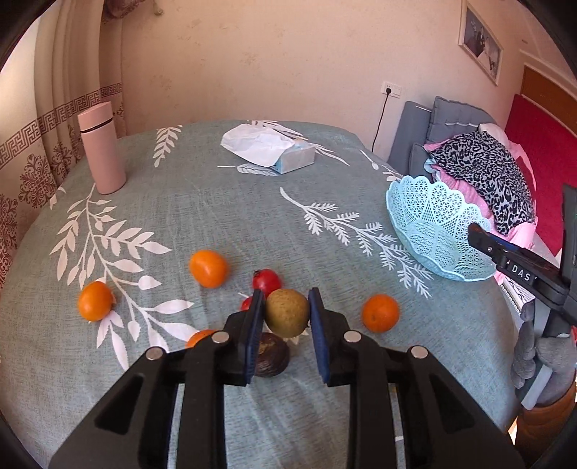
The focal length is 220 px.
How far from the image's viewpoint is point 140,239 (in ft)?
0.806

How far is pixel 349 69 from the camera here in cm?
95.9

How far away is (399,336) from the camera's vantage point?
19.9cm

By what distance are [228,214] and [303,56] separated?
42.27 inches

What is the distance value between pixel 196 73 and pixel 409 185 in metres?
1.020

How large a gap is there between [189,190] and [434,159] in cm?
147.5

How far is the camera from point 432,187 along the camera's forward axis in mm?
338

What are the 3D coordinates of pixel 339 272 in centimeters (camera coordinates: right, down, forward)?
(6.3, 4.0, 25.5)

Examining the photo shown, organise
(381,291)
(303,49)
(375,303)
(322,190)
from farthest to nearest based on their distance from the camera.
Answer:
(303,49) > (322,190) > (381,291) > (375,303)

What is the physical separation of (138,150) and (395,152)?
161.4cm

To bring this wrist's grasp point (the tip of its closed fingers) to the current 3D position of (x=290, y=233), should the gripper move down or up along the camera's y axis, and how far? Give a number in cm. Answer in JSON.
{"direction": "up", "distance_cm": 4.2}

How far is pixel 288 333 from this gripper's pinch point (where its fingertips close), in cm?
2.7

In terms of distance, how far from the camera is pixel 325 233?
0.975 ft

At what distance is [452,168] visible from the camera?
1097 mm

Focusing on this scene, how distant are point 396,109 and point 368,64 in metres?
0.419

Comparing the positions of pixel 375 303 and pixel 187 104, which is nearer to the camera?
pixel 375 303

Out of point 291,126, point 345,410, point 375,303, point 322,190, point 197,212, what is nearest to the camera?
point 345,410

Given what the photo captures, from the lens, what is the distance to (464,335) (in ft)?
0.636

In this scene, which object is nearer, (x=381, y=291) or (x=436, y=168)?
(x=381, y=291)

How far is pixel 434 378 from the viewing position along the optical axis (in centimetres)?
4.7

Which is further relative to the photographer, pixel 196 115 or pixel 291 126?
pixel 196 115

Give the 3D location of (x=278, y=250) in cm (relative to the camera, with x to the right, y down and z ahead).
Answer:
(-0.9, 1.4, 26.8)

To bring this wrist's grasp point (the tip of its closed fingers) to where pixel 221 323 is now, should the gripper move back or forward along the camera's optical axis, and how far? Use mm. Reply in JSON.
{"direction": "forward", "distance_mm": 63}

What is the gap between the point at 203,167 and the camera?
0.378 meters

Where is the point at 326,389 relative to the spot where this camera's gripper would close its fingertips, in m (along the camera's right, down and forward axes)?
(0.035, 0.095, 0.026)

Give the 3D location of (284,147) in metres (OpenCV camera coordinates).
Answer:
(-0.002, -0.156, 0.359)

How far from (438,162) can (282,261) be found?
1460 millimetres
